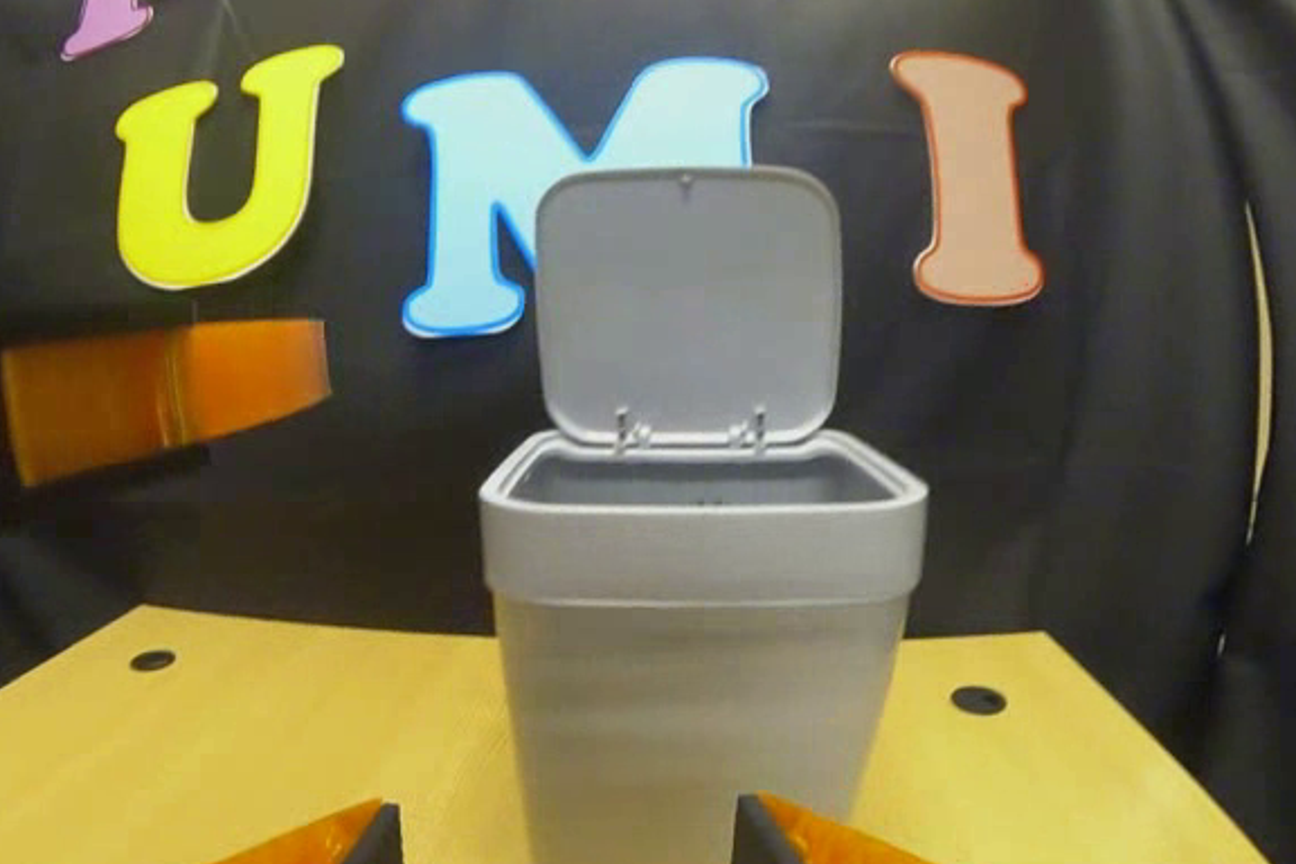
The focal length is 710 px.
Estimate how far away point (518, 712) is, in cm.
31.2
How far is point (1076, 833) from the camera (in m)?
0.330
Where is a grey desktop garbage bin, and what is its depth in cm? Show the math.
Pixel: (696, 520)
Edges: (484, 542), (921, 542)
Apparent size = 921 − 484 = 437 px
True size ≈ 17.3 cm
Distance = focal length × true size / apparent size = 710 × 17.3 / 437 = 28.1 cm
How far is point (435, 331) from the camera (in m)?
0.644
